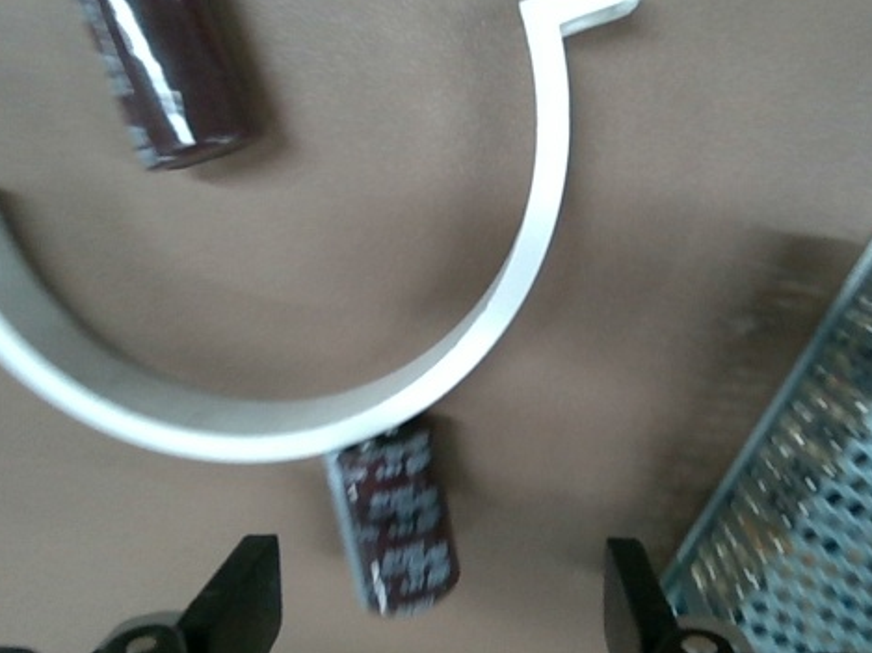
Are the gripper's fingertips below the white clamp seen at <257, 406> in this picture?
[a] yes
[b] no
a
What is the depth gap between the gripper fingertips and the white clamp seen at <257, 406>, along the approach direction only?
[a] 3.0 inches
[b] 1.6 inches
b
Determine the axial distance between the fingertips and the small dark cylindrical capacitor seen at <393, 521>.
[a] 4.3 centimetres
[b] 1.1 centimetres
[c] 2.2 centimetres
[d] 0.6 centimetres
c
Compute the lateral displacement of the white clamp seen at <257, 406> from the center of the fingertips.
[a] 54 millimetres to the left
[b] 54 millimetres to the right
a
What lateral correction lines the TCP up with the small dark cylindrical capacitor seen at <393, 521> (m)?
0.014 metres to the left
